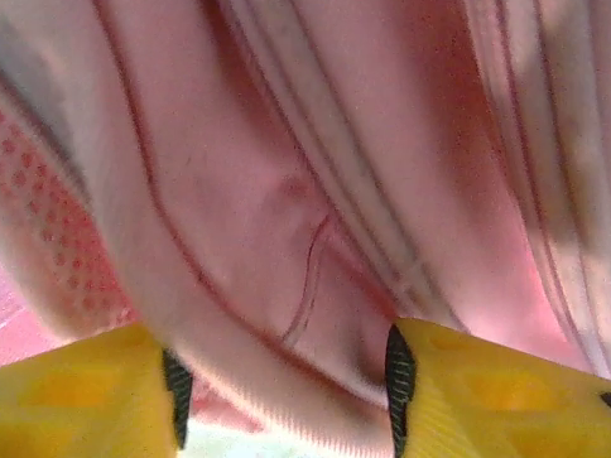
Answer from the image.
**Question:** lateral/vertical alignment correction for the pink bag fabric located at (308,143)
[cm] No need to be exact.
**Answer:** You'd go 0 centimeters right and 4 centimeters up.

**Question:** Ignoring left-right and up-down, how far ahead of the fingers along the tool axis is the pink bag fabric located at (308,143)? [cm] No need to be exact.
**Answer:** Something like 1 centimeter.

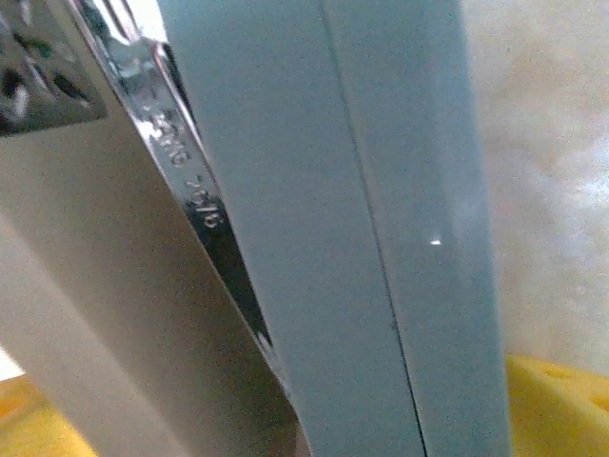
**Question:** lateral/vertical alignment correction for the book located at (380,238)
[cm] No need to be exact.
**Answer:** You'd go 1 centimeter right and 5 centimeters up.

